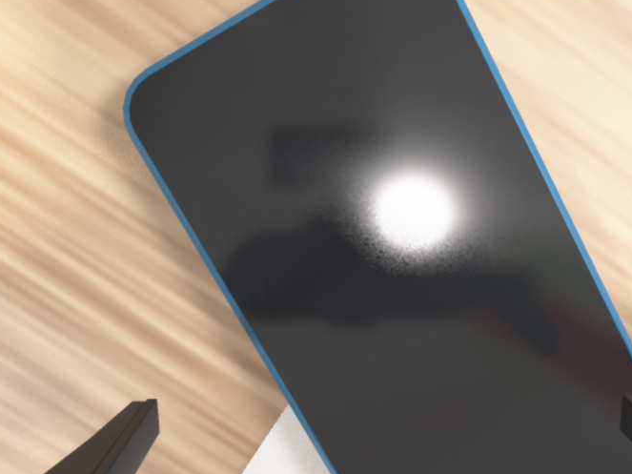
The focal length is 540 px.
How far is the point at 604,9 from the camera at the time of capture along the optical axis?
11.8 cm

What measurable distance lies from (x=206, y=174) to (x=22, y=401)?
7.6cm

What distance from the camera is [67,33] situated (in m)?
0.122

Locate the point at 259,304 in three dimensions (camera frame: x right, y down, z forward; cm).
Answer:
(-1.3, 1.5, 12.0)

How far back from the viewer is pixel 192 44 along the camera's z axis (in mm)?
113

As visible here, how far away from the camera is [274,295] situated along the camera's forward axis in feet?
0.392

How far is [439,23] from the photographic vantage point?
0.363 feet

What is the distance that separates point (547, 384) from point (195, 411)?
84 mm

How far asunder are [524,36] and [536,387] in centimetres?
7.9

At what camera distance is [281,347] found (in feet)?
0.397

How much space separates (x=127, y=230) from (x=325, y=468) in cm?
7.6

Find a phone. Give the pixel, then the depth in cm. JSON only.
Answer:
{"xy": [397, 249], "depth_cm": 11.7}

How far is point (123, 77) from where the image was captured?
123 mm

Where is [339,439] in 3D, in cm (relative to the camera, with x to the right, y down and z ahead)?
(0.6, 4.7, 12.4)

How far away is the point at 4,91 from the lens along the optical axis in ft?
0.407
